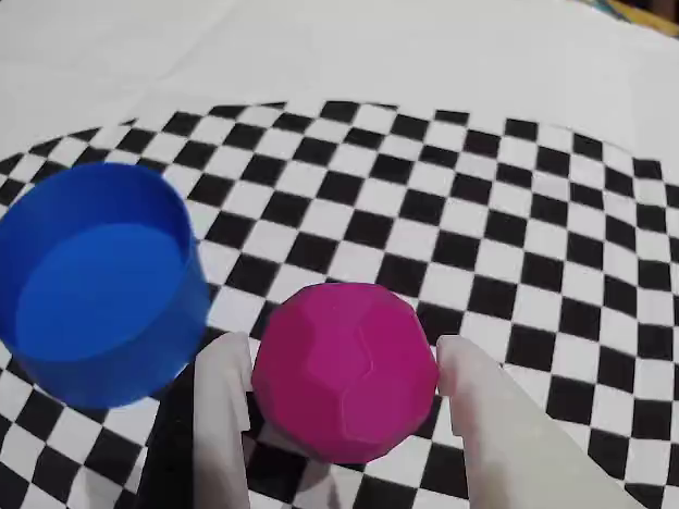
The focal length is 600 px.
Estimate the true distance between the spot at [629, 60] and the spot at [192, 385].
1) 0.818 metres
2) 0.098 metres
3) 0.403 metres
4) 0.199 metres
3) 0.403 metres
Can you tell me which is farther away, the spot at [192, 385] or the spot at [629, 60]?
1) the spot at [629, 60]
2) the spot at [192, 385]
1) the spot at [629, 60]
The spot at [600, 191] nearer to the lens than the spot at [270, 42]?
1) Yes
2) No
1) Yes
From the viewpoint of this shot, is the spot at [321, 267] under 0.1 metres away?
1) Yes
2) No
2) No
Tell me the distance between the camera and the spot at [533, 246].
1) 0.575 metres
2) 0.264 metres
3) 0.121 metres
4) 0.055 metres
2) 0.264 metres
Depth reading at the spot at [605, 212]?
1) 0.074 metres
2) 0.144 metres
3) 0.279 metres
3) 0.279 metres
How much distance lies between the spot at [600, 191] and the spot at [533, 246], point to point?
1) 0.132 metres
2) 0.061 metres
2) 0.061 metres
